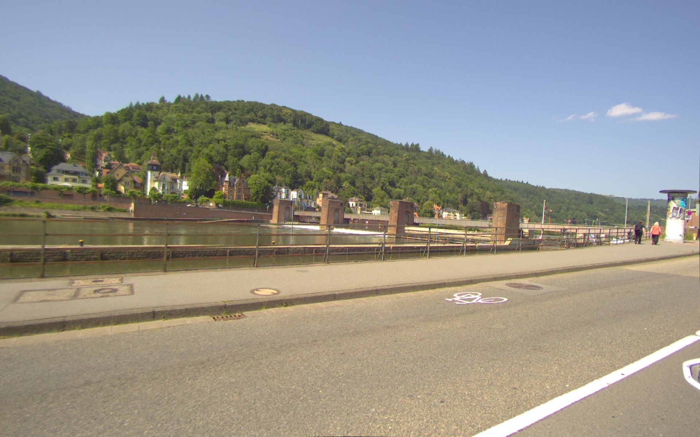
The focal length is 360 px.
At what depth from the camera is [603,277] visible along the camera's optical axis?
10336 mm

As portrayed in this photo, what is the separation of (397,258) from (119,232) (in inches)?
278

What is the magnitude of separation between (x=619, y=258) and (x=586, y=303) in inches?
403

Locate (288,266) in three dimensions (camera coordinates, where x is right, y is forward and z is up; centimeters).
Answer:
(-156, 873, -106)

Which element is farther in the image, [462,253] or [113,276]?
[462,253]

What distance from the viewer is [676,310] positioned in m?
6.35

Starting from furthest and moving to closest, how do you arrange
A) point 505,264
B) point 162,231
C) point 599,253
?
point 599,253 > point 505,264 > point 162,231

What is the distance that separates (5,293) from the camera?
17.7 ft

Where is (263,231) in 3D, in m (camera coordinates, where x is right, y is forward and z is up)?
(-2.20, 8.83, -0.25)

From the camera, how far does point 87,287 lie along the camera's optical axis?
5938 mm

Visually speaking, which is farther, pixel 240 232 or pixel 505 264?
pixel 505 264

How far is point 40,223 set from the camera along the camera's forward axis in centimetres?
653

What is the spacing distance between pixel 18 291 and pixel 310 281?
467cm

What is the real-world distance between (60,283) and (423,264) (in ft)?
26.8

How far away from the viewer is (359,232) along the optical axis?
414 inches

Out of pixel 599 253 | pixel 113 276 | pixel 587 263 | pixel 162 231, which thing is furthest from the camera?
pixel 599 253

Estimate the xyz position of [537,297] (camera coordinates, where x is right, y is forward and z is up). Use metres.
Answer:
(3.73, 7.27, -1.49)

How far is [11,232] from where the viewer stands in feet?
20.6

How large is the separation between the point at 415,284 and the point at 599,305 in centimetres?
347

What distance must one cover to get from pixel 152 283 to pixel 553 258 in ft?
42.7

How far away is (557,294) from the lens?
7.68 meters

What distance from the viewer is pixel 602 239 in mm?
23729

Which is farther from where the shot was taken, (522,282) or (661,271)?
(661,271)
